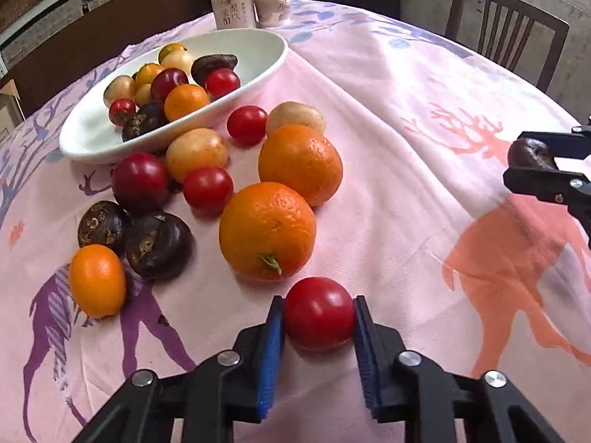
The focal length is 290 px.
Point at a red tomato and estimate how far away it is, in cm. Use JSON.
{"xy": [319, 315], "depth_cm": 10.5}
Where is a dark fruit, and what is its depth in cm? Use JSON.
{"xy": [525, 152], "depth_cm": 13.8}
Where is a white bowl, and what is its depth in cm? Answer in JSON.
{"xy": [256, 55], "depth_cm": 26.8}
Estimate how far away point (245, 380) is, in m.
0.07
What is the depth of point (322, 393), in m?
0.11
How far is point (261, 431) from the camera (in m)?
0.10
